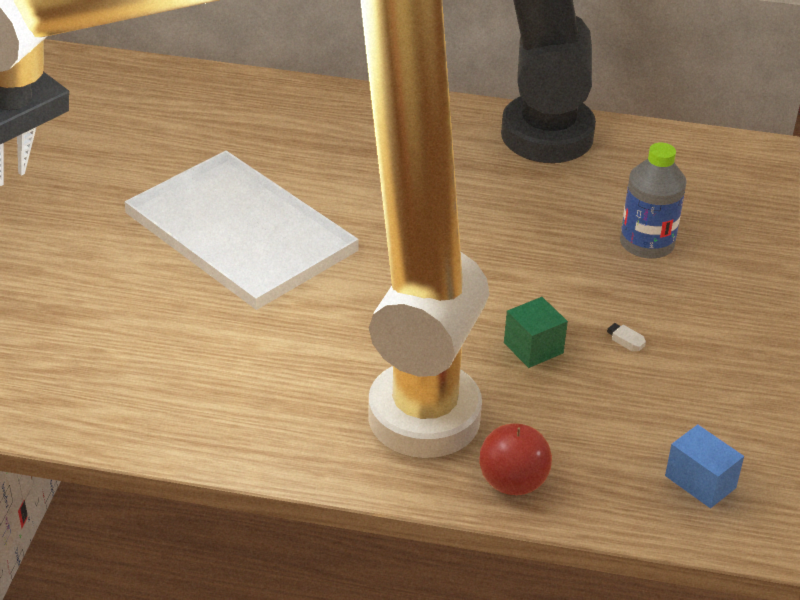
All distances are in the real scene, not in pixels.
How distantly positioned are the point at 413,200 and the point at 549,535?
35.9 cm

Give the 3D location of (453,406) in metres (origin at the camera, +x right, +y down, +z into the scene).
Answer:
(0.054, 0.108, 1.566)

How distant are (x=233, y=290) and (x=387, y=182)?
41.0 centimetres

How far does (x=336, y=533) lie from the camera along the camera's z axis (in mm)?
2630

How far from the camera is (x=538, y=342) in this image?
1649 mm

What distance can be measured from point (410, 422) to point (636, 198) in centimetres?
41.9

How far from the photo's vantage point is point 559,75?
187.9cm

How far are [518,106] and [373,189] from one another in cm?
23.4

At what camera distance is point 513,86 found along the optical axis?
2241 mm

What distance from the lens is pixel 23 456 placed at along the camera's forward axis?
61.04 inches

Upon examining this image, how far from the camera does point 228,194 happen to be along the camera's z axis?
188.4cm

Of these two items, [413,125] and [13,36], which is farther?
[13,36]

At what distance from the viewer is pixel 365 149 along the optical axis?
196.9cm

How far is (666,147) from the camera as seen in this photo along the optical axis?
175.9 centimetres

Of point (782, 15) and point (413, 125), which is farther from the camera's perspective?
point (782, 15)

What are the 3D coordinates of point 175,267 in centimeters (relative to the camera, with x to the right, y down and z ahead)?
(-25.9, -3.8, 178.0)

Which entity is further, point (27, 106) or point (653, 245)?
point (653, 245)
